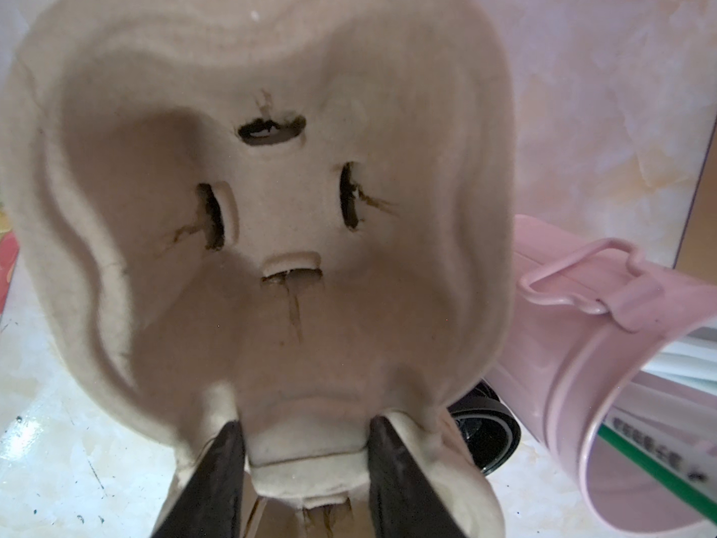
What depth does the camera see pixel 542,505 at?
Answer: 34.2 centimeters
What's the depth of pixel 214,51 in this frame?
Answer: 5.9 centimeters
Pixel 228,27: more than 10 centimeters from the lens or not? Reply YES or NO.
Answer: NO
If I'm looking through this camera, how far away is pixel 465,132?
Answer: 7.2 centimeters
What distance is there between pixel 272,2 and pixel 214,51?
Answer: 1.4 centimeters
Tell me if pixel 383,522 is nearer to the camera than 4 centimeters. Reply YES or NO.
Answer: NO
